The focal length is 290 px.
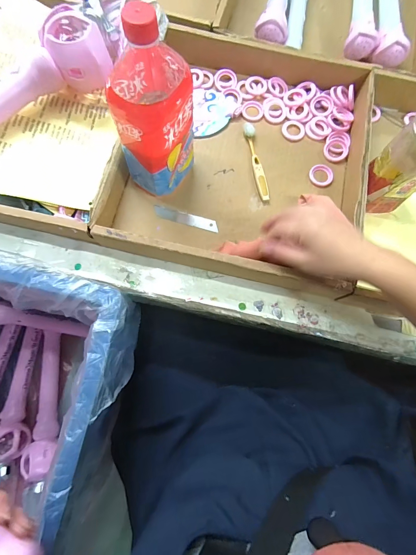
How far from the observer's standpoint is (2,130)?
0.400 metres

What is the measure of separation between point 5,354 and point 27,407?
0.453 ft

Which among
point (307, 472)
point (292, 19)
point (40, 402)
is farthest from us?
point (40, 402)

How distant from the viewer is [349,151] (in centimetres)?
46.9

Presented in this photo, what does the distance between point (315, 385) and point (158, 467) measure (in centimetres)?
27.3

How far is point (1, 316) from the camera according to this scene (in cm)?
65.4

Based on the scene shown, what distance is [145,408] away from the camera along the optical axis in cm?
47.2

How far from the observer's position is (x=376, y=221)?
1.486 feet

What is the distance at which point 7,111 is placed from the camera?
388 millimetres

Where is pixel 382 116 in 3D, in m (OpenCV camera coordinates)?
(0.299, -0.276, 0.501)

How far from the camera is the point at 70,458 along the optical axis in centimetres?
33.9

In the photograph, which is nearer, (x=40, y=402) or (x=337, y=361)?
(x=337, y=361)

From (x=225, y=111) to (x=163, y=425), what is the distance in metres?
0.514

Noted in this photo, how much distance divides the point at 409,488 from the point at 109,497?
50.2 cm

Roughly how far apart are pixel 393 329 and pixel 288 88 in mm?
425

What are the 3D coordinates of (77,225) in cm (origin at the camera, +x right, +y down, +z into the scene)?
(-16.5, -6.5, 36.9)

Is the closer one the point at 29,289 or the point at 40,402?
the point at 29,289

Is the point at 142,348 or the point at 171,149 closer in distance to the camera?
the point at 171,149

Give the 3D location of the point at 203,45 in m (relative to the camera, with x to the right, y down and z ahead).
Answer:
(-0.008, -0.480, 0.604)

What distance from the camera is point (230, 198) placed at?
446mm

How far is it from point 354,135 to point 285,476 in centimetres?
48.6

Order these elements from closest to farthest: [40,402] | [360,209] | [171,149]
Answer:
[171,149]
[360,209]
[40,402]

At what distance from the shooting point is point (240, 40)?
1.557 ft
